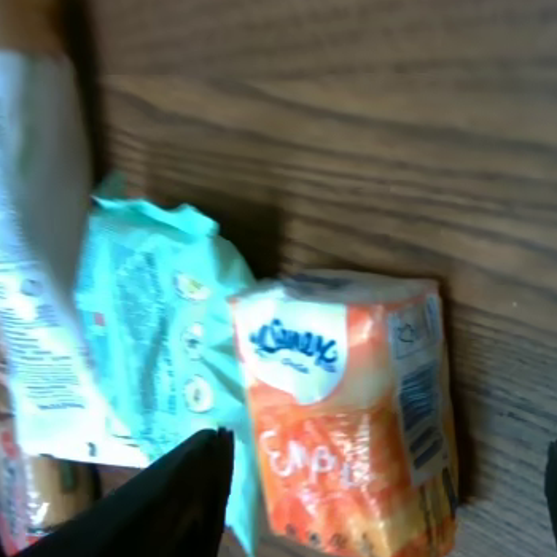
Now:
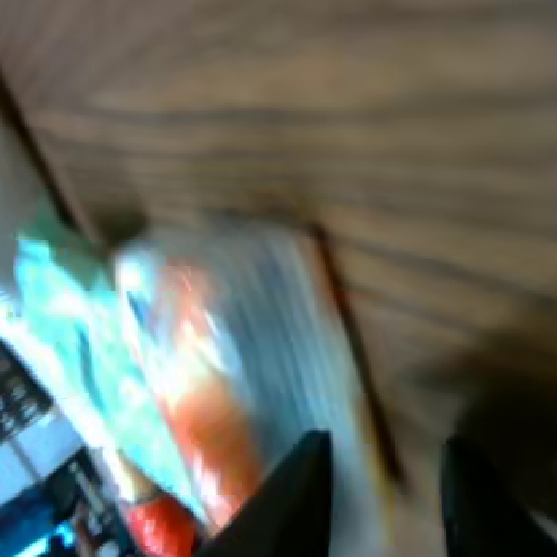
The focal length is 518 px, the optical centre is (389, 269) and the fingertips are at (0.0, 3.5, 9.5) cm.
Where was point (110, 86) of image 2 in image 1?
[307, 80]
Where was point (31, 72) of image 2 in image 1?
[167, 39]
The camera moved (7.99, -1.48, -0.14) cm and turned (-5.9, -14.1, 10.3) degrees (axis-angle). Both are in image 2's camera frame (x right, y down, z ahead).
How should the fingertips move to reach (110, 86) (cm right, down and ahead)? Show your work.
Match in image 1: (307, 80)
Lens distortion: small
Without the rotation = (307, 80) rotated by (5.9, 14.1, -10.3) degrees = (396, 28)
Shift in x = 396 - 110 = 286 px
Pixels from centre = 396 - 389 = 7 px
Depth = (focal length × move right - pixels from centre × move ahead) / shift = (518 × 7.99 - 7 × (-0.14)) / 286 = (4138.82 - (-0.98)) / 286 = 4139.8 / 286 = 14.5 cm
Right of the camera = (x - centre x) × depth / focal length = (110 - 389) × 14.5 / 518 = -7.8 cm
Down from the camera = (y - centre y) × depth / focal length = (86 - 269) × 14.5 / 518 = -5.1 cm
From the fingertips = (right, down, depth) - fingertips = (-7.8, -5.1, 14.5) - (0.0, 3.5, 9.5) = (-7.8, -8.6, 5.0) cm
Would the fingertips close on that exact spot? no
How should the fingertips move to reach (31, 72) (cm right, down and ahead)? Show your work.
Match in image 1: (167, 39)
Lens distortion: small
Without the rotation = (167, 39) rotated by (5.9, 14.1, -10.3) degrees = (259, 26)
Shift in x = 259 - 31 = 228 px
Pixels from centre = 259 - 389 = -130 px
Depth = (focal length × move right - pixels from centre × move ahead) / shift = (518 × 7.99 - (-130) × (-0.14)) / 228 = (4138.82 - 18.2) / 228 = 4120.62 / 228 = 18.1 cm
Right of the camera ≈ -12.7 cm
Down from the camera ≈ -7.0 cm
From the fingertips = (right, down, depth) - fingertips = (-12.7, -7.0, 18.1) - (0.0, 3.5, 9.5) = (-12.7, -10.5, 8.6) cm
Would the fingertips close on that exact spot? no
